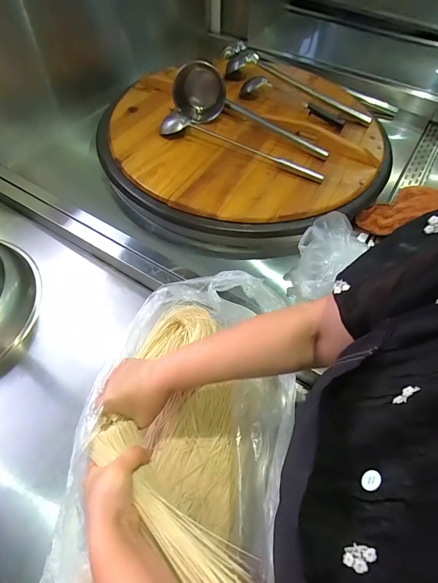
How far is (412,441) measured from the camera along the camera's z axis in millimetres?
195

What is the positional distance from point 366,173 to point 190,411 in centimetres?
72.5

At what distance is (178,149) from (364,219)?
0.502 metres

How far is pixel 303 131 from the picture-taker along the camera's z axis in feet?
2.961

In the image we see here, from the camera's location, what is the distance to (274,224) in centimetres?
76.4

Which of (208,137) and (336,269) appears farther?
(208,137)

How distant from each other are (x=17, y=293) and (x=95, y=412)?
46.7 cm

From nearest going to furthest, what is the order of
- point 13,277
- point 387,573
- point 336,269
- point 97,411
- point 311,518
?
point 387,573 → point 311,518 → point 97,411 → point 336,269 → point 13,277

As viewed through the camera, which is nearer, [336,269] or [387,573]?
[387,573]

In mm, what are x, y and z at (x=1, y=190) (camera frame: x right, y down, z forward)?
(-533, -249, 814)

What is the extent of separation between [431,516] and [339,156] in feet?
2.901

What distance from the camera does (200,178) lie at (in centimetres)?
79.2

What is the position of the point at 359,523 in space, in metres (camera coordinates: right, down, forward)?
(0.083, 0.136, 0.197)

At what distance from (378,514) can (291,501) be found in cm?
6.1

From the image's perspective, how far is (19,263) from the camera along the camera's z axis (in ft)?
2.438

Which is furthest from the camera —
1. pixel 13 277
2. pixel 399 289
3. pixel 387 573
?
pixel 13 277

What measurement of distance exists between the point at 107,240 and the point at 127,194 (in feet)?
0.495

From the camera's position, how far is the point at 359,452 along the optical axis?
0.224m

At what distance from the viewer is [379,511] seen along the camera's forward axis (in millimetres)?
191

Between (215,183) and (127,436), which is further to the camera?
(215,183)

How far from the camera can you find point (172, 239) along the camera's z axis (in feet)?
2.690

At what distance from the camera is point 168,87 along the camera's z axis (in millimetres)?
978

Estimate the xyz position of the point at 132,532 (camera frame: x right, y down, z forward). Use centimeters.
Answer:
(-8.9, 24.6, 34.2)
